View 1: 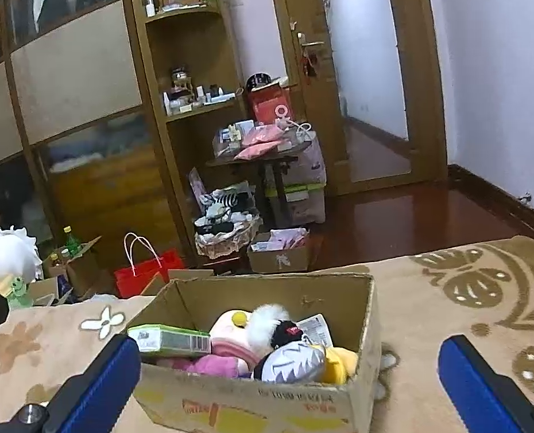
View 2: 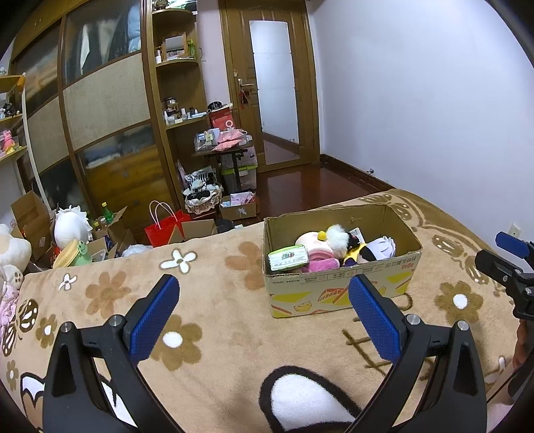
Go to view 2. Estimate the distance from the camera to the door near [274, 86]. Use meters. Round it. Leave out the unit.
1.8
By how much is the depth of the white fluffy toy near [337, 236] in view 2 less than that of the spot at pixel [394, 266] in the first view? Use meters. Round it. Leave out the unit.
0.2
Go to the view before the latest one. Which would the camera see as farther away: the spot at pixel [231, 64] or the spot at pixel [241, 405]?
spot at pixel [231, 64]
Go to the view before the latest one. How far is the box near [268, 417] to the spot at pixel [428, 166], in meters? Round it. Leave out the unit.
2.1
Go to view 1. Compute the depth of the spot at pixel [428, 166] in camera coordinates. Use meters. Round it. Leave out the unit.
2.1
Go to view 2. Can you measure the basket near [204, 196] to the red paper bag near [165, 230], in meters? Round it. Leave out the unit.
0.5
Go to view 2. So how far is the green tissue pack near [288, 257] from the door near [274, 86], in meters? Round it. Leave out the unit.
2.0
